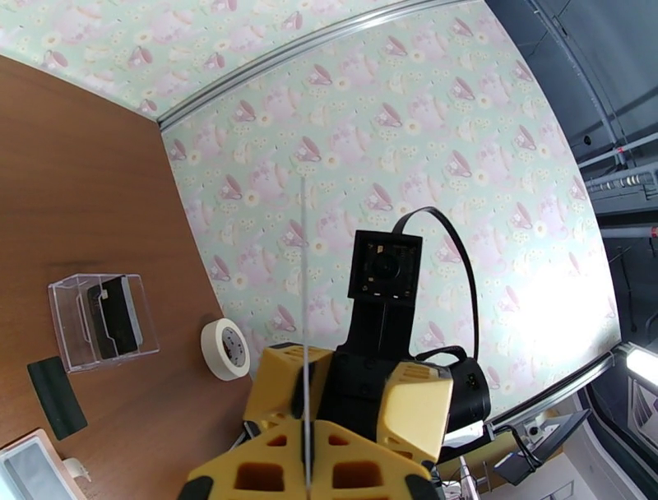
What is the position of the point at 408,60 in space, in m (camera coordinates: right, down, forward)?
(0.232, -0.475, 0.703)

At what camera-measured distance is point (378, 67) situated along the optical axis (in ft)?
2.348

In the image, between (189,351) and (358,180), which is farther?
(358,180)

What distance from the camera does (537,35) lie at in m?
2.035

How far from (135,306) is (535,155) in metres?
0.873

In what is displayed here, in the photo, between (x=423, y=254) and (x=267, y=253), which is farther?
(x=267, y=253)

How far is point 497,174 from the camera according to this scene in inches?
26.62

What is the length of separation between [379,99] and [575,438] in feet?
11.016

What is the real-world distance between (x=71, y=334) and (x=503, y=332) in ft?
2.598

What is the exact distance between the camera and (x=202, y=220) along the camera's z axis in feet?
2.591

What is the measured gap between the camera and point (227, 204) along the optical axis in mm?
781

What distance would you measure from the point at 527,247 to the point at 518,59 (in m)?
0.498

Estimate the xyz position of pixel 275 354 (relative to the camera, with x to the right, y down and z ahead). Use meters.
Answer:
(-0.014, 0.037, 0.132)

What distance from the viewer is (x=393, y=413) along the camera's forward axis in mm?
97

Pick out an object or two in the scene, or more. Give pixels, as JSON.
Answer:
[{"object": "tape roll", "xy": [225, 349]}, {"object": "clear box", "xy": [103, 321]}]

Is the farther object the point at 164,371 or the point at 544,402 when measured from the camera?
the point at 544,402

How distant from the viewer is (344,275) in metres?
0.743

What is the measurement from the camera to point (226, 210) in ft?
2.565
